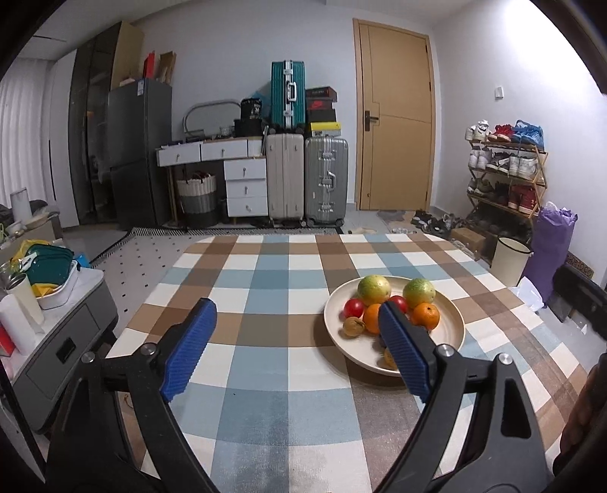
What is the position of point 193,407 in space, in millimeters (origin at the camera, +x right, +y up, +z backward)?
(-109, -177, -179)

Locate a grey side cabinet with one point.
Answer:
(57,341)

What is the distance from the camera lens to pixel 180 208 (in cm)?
206.6

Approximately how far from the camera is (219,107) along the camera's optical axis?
2.02 metres

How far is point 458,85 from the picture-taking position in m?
1.78

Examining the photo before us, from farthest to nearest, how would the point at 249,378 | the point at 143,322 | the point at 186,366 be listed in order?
the point at 143,322 → the point at 249,378 → the point at 186,366

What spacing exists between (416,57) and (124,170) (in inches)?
141.03

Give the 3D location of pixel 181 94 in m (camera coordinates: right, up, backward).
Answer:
(-1.282, 1.588, -1.995)

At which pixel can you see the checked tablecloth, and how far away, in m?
(265, 273), 0.444 m

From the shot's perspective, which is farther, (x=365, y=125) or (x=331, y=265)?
(x=365, y=125)

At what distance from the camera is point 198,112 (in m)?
2.02

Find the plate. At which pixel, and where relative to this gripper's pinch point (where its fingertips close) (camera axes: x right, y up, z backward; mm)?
[451, 330], offset (222, -98, -132)

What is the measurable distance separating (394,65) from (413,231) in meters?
2.00

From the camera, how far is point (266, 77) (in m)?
2.05

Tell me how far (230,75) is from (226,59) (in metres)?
0.21

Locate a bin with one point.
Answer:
(512, 261)

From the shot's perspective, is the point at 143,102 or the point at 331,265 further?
the point at 143,102

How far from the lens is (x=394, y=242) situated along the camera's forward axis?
1.931 feet

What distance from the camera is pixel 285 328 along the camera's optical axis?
0.31 metres

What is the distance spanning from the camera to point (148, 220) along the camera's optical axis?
1.92 m

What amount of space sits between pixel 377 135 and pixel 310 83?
3.156 feet

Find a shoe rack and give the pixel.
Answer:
(504, 170)
